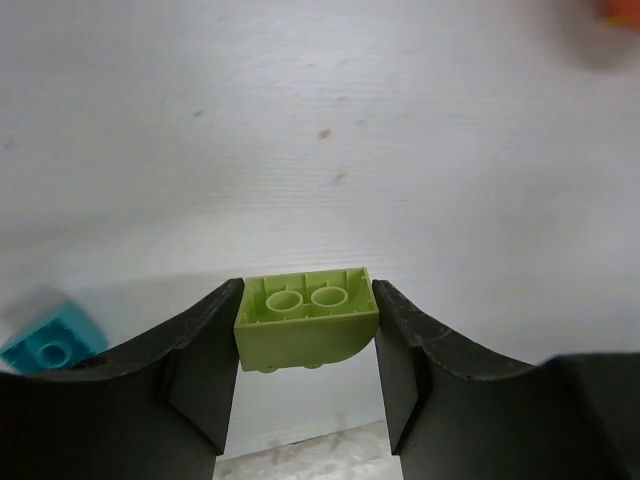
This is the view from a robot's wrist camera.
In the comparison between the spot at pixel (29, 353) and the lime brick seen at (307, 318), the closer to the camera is the lime brick seen at (307, 318).
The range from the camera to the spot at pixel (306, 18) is 207 mm.
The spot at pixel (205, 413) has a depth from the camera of 100 mm.
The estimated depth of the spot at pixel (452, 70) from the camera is 246 mm.
